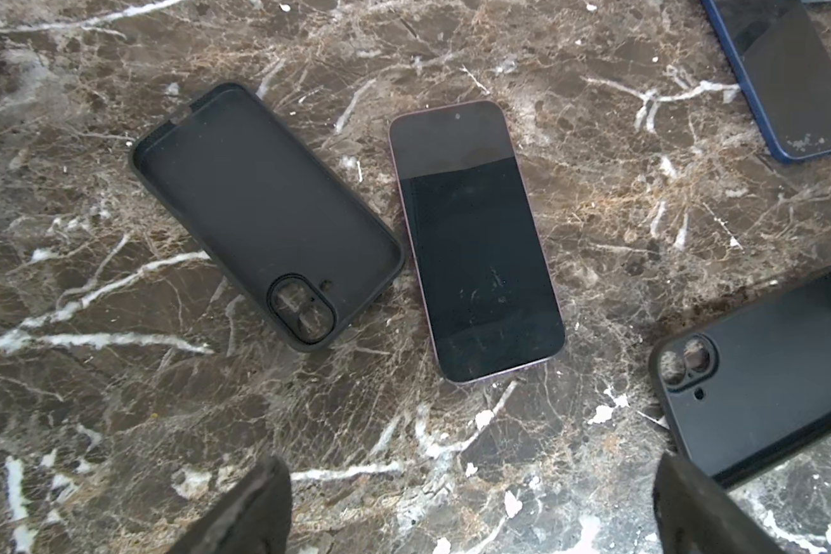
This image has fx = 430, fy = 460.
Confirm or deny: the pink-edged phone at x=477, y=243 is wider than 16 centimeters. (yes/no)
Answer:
No
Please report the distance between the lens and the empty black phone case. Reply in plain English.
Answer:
It's 23.4 centimeters away.
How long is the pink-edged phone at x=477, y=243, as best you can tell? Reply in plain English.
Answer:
About 14.6 centimeters.
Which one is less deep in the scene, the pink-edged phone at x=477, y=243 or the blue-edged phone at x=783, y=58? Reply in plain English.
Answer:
The pink-edged phone, I think.
